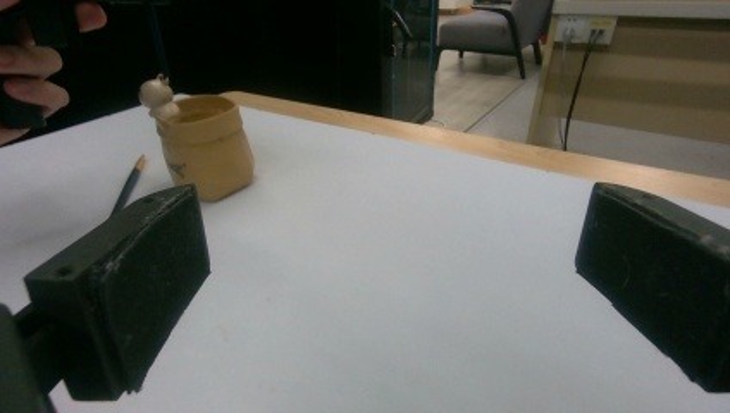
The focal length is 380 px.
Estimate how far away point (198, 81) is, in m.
1.21
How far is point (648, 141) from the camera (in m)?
1.96
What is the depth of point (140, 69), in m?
1.01
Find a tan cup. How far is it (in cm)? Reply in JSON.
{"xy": [205, 150], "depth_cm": 31.8}
